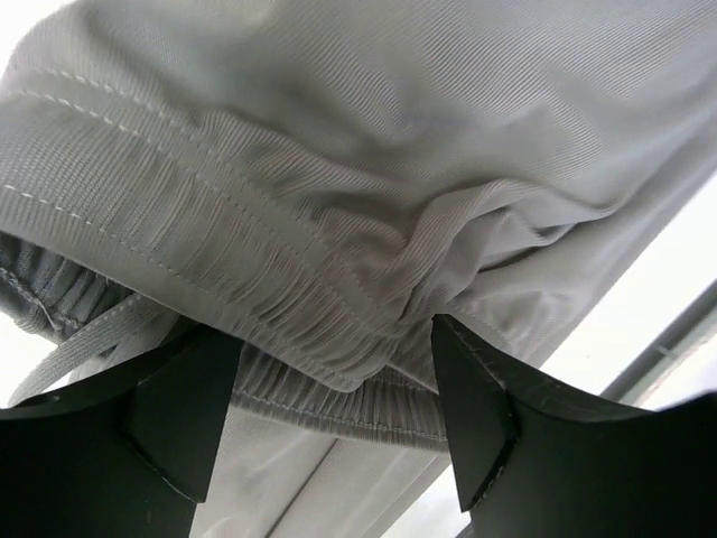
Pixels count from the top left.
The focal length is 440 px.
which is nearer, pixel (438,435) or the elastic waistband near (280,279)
the elastic waistband near (280,279)
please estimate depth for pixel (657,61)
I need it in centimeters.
14.2 cm
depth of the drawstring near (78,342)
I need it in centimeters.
11.3 cm
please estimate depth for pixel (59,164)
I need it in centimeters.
9.0 cm
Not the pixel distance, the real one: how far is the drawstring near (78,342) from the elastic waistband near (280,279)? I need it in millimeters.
55 mm
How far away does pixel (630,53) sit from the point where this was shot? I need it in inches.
5.4 in
